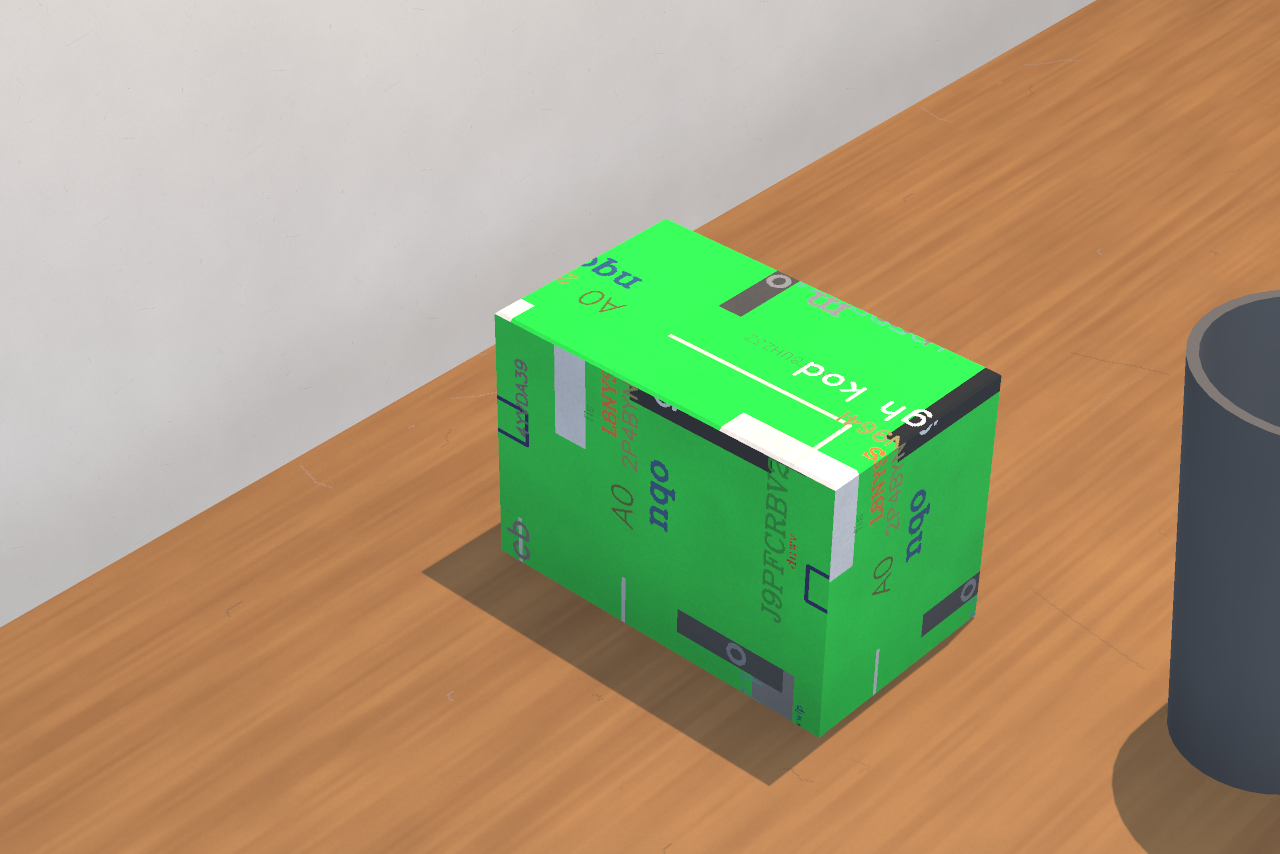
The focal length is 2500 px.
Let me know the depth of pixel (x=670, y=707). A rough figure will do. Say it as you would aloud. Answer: Sixty-five centimetres
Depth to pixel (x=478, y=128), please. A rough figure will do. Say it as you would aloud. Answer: Seventy-nine centimetres
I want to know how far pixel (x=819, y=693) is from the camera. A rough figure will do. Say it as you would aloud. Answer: Sixty-three centimetres
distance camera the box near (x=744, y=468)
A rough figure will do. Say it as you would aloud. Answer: Sixty-two centimetres
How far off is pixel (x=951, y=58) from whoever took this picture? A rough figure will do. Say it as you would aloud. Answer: One hundred centimetres
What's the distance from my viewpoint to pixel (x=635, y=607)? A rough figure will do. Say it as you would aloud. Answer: Sixty-seven centimetres
